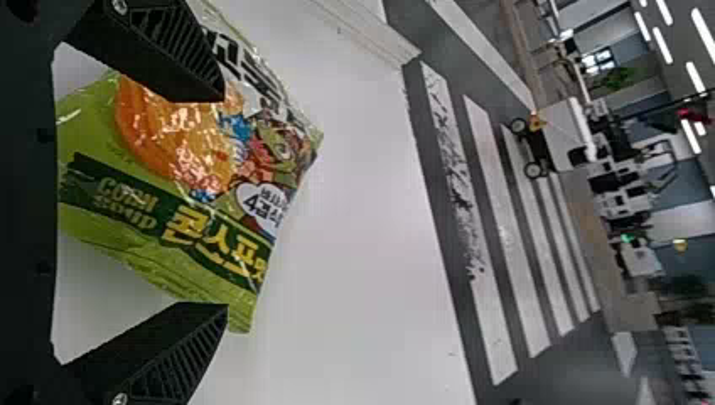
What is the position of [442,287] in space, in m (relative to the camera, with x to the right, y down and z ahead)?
(0.109, 0.119, 0.503)

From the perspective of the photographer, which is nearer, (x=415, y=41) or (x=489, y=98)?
(x=415, y=41)

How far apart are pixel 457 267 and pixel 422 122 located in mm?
973

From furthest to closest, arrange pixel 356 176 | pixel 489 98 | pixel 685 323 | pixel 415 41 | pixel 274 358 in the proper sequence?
pixel 685 323 → pixel 489 98 → pixel 415 41 → pixel 356 176 → pixel 274 358

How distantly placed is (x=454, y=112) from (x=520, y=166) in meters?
1.51

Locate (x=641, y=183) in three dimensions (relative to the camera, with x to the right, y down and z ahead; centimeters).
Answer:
(599.0, -38.3, 781.4)

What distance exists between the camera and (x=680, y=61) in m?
8.55

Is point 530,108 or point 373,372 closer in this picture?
point 373,372

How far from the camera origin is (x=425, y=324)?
44.6 cm

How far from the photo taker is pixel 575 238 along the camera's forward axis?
5.34 metres

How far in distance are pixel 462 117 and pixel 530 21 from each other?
5668 mm

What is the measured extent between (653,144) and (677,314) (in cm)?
530.9

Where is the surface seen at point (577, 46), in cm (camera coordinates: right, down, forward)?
(705.7, -509.2, 1196.4)

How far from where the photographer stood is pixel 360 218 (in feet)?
1.36

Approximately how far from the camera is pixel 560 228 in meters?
4.75

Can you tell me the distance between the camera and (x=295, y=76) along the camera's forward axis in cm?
40.6

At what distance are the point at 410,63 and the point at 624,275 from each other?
25.097 feet

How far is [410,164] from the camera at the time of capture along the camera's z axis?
54.3 cm

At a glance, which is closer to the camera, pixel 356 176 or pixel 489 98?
pixel 356 176

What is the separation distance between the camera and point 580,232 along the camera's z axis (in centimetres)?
581.6

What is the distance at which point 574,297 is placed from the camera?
13.862 feet

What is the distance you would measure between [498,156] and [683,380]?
11.81 meters

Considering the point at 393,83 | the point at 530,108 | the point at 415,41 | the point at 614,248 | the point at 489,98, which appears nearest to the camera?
the point at 393,83
